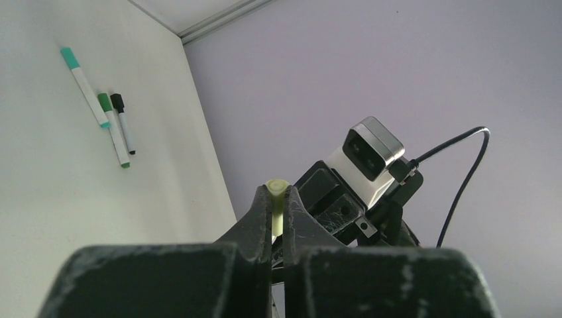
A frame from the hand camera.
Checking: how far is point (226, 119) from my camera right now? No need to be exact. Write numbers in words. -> eighty-one centimetres
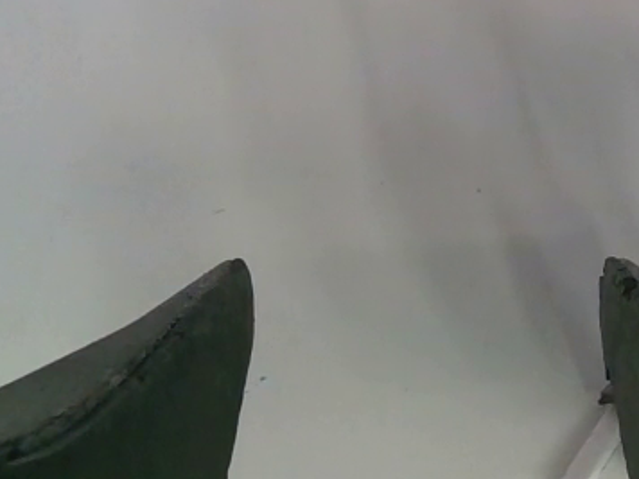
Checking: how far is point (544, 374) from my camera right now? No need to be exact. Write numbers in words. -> thirty-four centimetres
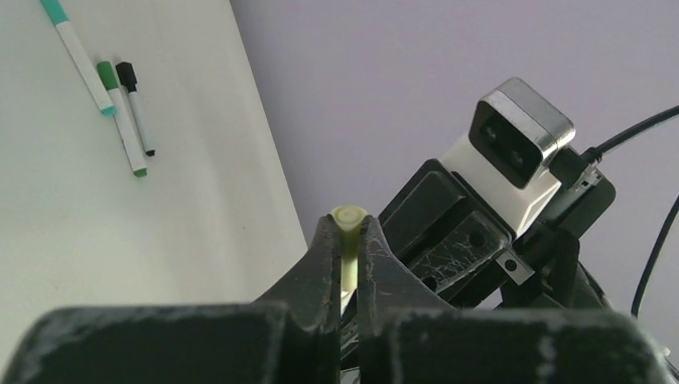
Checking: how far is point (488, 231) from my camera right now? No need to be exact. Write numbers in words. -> twenty-one centimetres
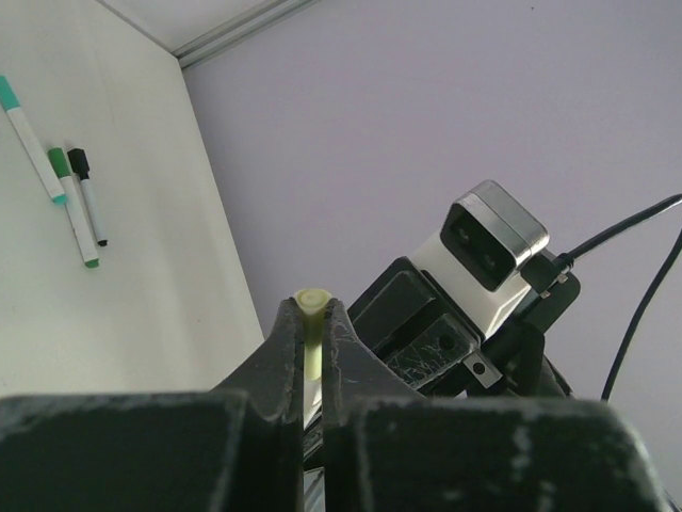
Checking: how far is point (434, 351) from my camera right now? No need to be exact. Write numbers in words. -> twenty-two centimetres
